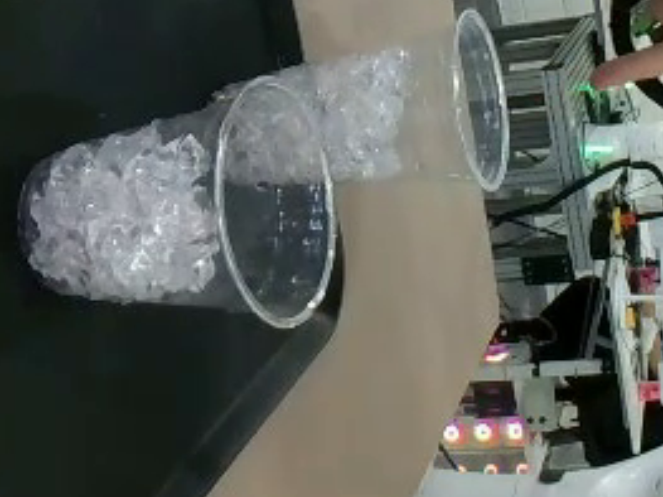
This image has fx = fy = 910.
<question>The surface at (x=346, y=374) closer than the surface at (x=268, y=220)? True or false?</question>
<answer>false</answer>
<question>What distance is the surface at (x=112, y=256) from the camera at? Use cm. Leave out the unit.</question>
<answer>33.8</answer>
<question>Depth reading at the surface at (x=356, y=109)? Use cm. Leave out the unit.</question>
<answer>38.4</answer>
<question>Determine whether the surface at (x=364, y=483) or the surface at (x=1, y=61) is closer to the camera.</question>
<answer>surface at (x=1, y=61)</answer>
